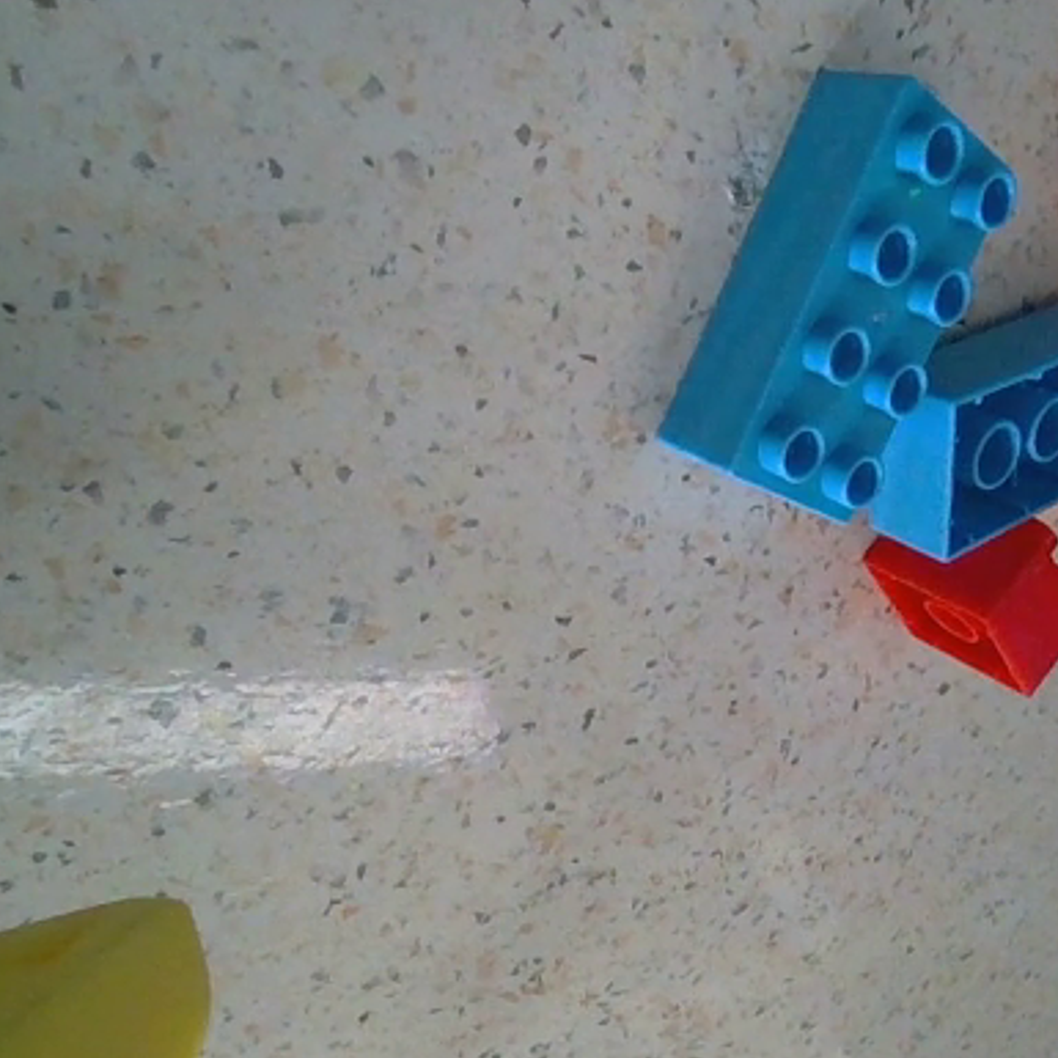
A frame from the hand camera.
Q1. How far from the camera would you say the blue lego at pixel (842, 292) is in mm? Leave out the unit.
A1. 160

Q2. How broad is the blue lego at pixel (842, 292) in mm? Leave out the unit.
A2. 36

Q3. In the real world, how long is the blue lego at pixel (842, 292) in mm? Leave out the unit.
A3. 62

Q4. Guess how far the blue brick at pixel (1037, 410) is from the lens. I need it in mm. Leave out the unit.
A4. 196

